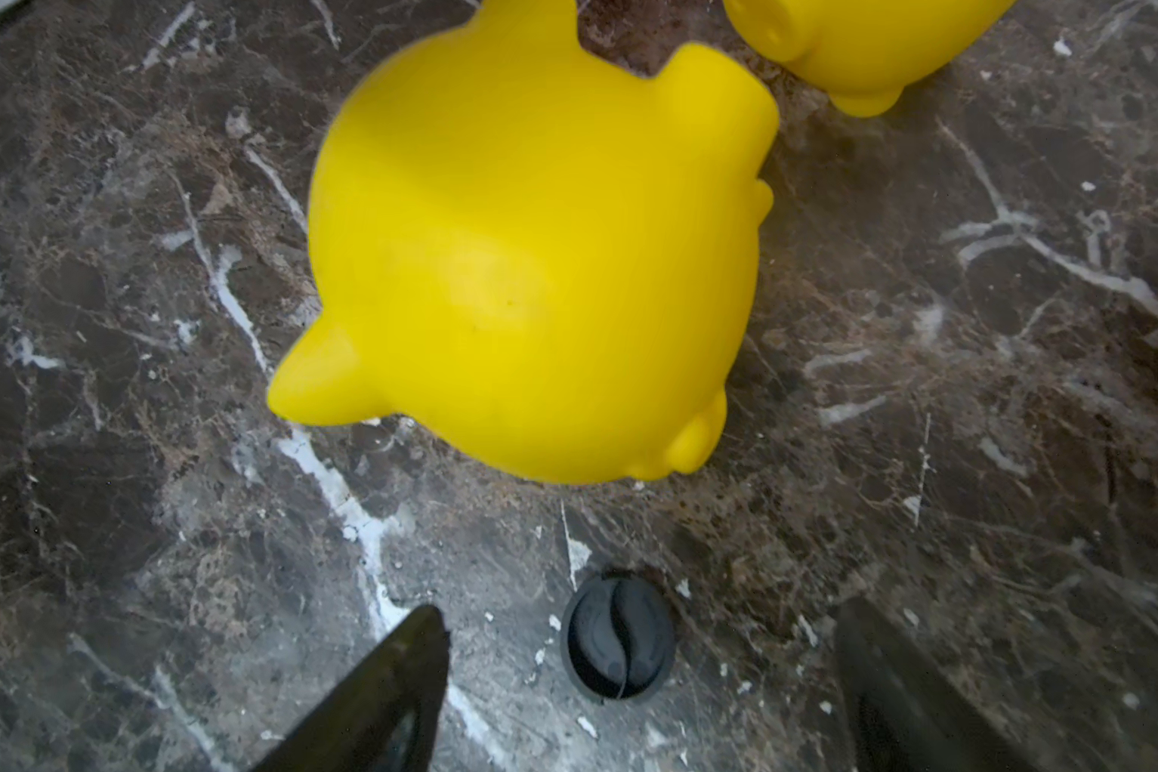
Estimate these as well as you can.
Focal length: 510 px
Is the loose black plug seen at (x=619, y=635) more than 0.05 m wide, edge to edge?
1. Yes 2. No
2. No
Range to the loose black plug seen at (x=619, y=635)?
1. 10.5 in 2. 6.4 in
2. 6.4 in
